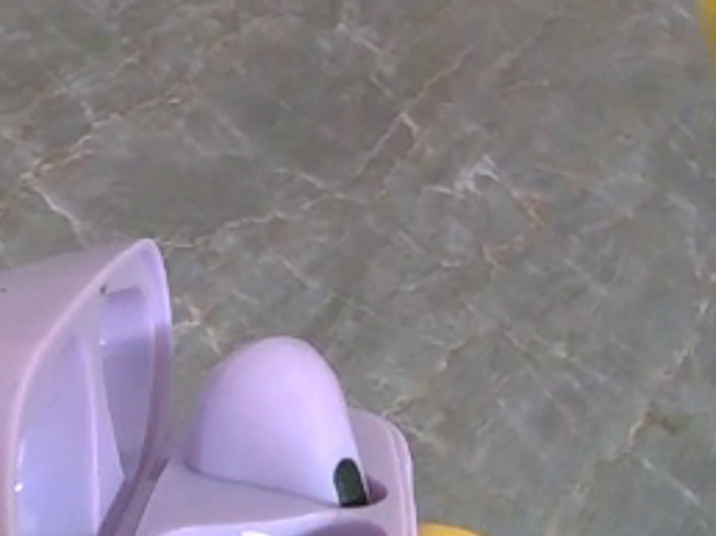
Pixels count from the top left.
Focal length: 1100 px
If this photo were flipped top to bottom, which half would the lid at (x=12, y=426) appear in, left or right? -> left
Which side of the image centre has room free of the lid, right or left? -> right
